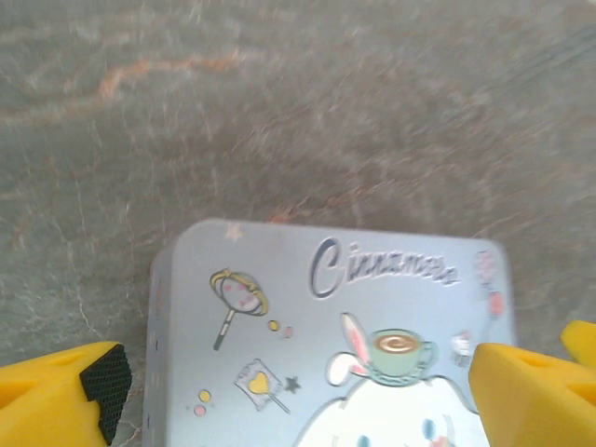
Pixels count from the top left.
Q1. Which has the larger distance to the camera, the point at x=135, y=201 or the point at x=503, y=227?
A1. The point at x=503, y=227 lies farther out.

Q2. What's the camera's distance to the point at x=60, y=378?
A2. I'd estimate 2.8 inches.

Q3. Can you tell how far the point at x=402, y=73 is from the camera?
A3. Maybe 11.5 inches.

